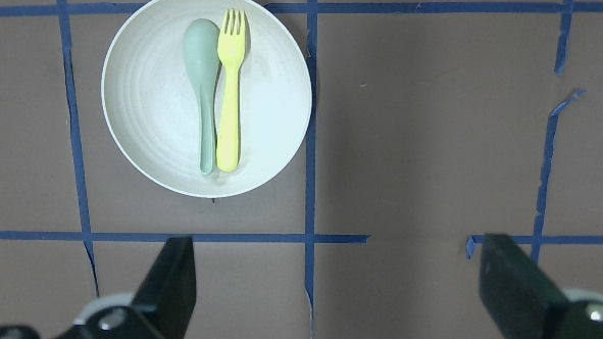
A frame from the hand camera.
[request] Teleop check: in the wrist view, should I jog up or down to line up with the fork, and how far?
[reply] 1.2 cm up.
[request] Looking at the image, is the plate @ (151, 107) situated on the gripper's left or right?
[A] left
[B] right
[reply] A
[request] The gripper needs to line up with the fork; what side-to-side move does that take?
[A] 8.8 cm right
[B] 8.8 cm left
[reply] B
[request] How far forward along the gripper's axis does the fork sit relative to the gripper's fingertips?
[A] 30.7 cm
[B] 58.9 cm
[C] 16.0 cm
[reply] A
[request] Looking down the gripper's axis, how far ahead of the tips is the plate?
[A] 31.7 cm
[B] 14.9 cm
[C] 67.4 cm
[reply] A
